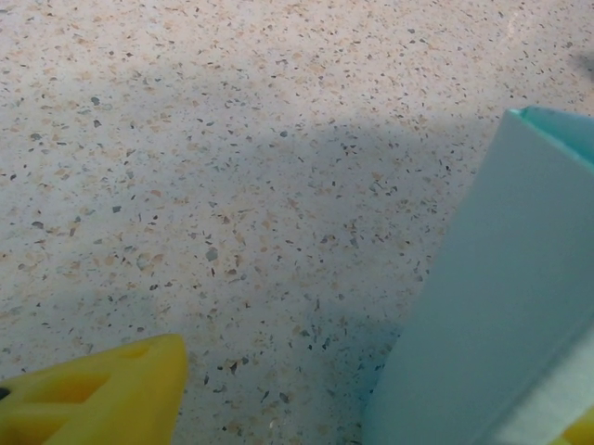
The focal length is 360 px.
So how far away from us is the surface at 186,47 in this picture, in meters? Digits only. 0.171
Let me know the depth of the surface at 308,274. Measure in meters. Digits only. 0.134
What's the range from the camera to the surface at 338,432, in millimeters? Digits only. 113
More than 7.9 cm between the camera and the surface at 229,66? yes
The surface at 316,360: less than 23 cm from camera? yes
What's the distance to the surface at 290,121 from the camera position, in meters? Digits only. 0.162
